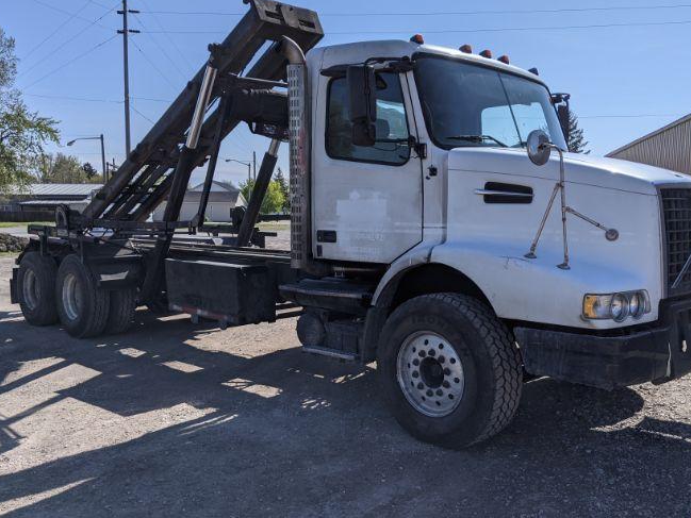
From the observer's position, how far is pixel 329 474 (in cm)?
416

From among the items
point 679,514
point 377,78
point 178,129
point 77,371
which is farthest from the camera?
point 178,129

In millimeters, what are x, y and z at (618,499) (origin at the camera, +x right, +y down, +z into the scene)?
(1640, 1447, 3717)

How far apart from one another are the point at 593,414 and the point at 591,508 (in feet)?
5.38

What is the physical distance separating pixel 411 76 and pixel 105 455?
3.66 meters

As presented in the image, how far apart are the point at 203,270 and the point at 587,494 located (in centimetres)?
454

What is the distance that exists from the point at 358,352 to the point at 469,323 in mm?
1314

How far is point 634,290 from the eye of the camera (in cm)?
393

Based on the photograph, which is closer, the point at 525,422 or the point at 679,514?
the point at 679,514

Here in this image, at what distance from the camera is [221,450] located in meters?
4.61

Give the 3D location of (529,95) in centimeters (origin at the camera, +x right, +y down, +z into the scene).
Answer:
(167, -149, 562)

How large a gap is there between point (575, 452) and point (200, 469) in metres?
2.64

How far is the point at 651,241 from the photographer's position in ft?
13.2

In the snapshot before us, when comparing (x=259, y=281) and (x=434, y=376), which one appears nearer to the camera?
(x=434, y=376)

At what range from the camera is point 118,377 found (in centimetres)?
672

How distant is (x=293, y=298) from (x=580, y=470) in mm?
2904

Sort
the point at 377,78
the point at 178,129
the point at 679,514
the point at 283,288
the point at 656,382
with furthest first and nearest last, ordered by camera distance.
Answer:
the point at 178,129 → the point at 283,288 → the point at 377,78 → the point at 656,382 → the point at 679,514

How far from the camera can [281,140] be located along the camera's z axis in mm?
8191

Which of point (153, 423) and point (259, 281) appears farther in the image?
point (259, 281)

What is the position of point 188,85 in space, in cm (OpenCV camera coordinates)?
(-198, -219, 792)

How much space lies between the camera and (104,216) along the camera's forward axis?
30.8ft

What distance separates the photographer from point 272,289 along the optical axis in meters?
6.62

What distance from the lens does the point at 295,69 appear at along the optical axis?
5.63 meters
